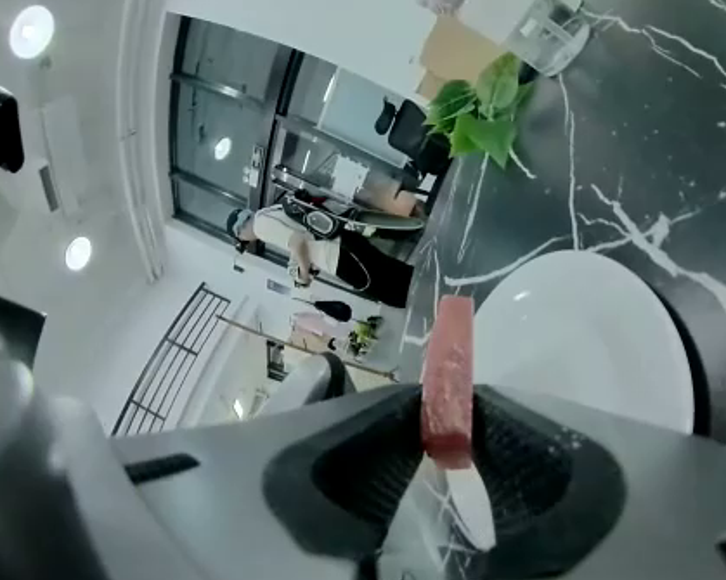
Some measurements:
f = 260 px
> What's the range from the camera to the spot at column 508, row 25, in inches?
5.9 inches
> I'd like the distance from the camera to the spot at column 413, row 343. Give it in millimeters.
341 millimeters
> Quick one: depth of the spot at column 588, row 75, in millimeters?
117 millimeters
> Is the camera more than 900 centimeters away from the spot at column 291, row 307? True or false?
False
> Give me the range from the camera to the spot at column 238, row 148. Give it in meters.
3.616 meters
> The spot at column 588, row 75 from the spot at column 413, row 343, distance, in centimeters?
35.1 centimeters
